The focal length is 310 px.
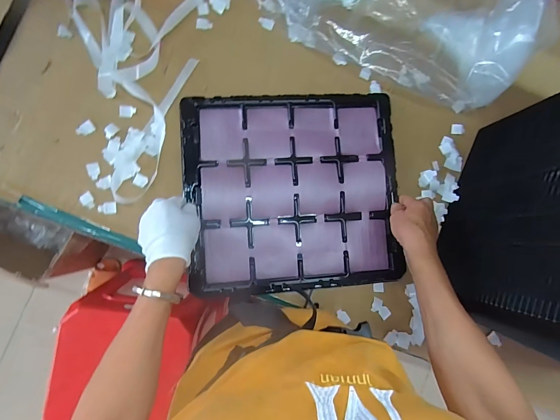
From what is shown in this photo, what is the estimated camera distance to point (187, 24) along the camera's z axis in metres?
0.52

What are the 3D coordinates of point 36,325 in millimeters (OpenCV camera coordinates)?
(-984, 465, 1244)

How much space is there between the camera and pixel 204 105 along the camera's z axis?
51.2 cm

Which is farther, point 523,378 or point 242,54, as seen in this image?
point 523,378

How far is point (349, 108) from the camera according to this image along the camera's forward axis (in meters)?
0.54

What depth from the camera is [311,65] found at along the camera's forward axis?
54.2cm

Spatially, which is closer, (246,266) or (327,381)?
(327,381)

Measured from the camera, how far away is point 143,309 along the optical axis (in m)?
0.35

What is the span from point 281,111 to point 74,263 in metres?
1.04

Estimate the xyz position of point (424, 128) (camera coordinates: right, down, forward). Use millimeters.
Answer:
(256, -144, 546)

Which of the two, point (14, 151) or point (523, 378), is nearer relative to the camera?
point (14, 151)

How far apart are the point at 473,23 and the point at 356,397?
0.63m

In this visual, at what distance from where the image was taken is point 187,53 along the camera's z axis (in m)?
0.52

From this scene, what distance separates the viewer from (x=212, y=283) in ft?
1.65

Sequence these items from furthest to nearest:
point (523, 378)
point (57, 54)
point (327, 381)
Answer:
point (523, 378) → point (57, 54) → point (327, 381)

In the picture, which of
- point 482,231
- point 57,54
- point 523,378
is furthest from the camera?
point 523,378

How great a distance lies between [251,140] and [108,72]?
0.24 metres

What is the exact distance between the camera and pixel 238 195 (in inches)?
20.32

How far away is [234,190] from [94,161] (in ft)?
0.76

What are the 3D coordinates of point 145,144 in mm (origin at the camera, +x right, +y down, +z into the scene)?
(-222, -107, 506)

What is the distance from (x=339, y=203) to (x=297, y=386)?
0.34m

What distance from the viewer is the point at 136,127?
0.51 meters

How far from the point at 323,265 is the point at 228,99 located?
0.32 metres
